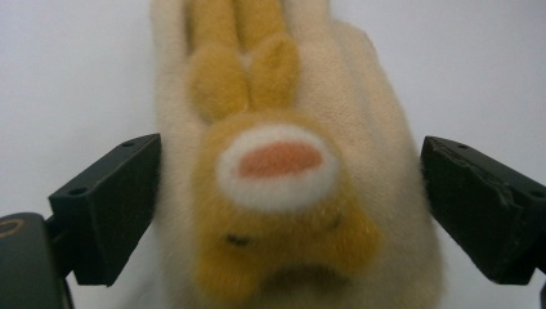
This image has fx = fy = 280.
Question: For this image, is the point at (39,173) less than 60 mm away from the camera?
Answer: Nope

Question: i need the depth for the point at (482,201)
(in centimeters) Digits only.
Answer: 6.7

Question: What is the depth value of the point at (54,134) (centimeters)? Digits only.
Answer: 12.0

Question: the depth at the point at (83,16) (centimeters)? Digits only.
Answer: 13.7

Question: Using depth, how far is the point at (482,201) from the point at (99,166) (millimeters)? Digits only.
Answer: 95

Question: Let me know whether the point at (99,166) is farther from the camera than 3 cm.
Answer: Yep

